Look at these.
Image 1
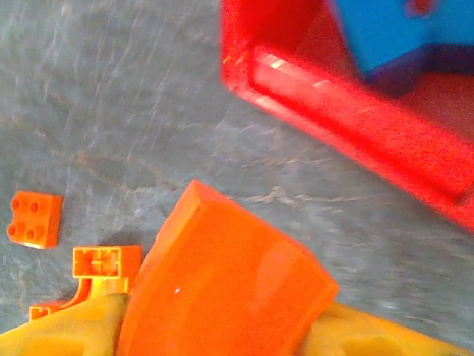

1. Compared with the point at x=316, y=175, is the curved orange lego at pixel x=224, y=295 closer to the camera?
Yes
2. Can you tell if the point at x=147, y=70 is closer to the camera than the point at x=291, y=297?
No
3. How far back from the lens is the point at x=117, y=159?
About 22.8 centimetres
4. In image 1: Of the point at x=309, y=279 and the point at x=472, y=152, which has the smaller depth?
The point at x=309, y=279
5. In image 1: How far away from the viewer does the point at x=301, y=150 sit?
About 18.9 centimetres
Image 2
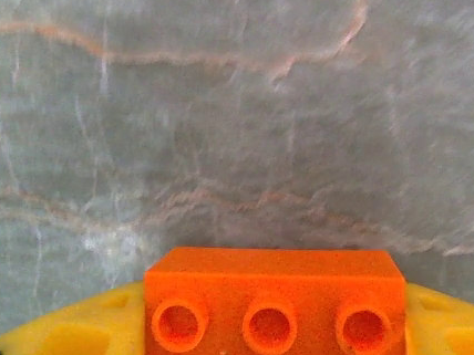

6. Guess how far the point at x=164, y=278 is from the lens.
About 8.6 centimetres
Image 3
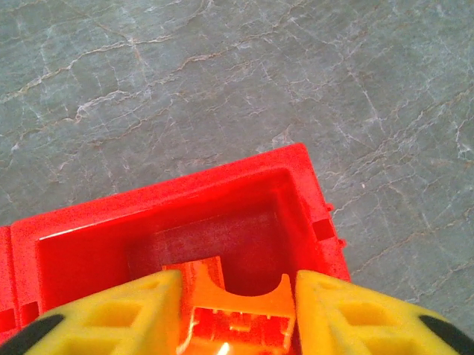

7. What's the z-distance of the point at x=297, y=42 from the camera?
About 21.3 centimetres
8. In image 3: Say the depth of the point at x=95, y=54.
About 21.8 centimetres
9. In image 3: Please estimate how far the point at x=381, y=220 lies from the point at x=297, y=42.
About 13.9 centimetres
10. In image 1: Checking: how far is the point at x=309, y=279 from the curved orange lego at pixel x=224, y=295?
About 1.6 centimetres
